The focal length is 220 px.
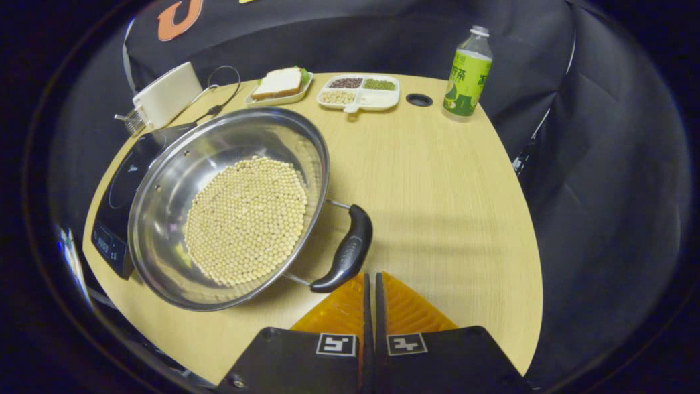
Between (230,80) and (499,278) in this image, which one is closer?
(499,278)

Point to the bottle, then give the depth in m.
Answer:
(467,74), 0.248 m

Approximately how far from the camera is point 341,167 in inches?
11.50

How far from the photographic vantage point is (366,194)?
263 millimetres

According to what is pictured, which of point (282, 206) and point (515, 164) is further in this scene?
point (515, 164)

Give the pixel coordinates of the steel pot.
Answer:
[173, 180]

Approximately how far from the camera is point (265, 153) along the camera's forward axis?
0.967ft

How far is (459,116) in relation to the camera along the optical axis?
1.062 ft

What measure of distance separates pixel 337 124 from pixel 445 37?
19.57 inches

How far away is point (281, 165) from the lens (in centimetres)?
28.8

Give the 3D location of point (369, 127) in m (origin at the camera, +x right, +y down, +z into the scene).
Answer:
(0.031, -0.130, 0.338)

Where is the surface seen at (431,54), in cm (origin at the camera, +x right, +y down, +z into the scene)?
(23.5, -49.5, 48.4)

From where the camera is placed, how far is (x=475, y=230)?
0.220 metres

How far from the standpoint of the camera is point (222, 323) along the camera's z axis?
6.77 inches

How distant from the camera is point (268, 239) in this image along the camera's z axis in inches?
9.11

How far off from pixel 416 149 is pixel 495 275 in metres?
0.225

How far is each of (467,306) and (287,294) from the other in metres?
0.187

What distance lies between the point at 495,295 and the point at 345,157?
280mm
